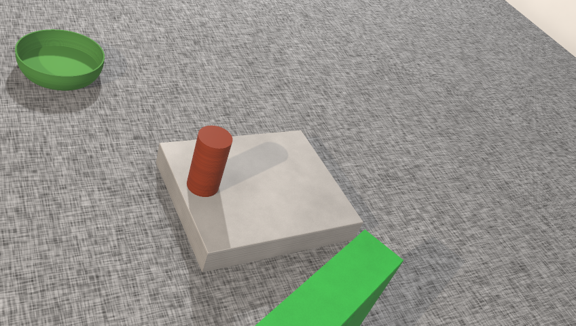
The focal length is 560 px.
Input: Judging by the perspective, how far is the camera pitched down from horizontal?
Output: Approx. 39 degrees.
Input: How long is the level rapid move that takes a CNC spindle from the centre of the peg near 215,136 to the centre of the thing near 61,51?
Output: Approx. 25cm.
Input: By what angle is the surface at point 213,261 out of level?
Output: Approx. 90 degrees.
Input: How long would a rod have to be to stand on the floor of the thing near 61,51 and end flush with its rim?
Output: Approx. 2cm.
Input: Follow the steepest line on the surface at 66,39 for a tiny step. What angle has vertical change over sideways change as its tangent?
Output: Approx. 80 degrees.
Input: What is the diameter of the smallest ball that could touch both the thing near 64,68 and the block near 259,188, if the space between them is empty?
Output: Approx. 13cm.
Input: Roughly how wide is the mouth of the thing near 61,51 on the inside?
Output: Approx. 9cm.
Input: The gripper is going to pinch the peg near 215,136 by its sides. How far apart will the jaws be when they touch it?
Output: Approx. 3cm.
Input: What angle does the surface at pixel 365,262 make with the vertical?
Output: Approx. 90 degrees.
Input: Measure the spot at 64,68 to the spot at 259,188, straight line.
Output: Approx. 28cm.
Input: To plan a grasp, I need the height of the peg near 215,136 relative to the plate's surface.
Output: Approx. 6cm.
